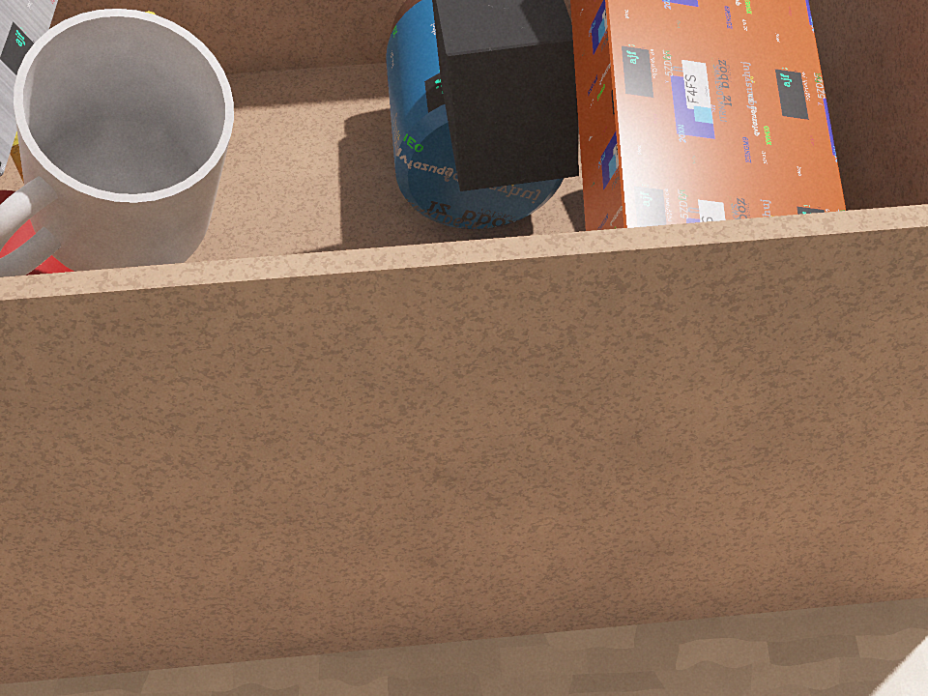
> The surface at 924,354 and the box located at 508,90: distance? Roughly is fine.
about 202 mm
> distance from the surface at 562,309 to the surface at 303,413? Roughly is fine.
about 87 mm
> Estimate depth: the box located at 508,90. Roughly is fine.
about 493 mm
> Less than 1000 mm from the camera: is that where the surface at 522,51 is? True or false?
true
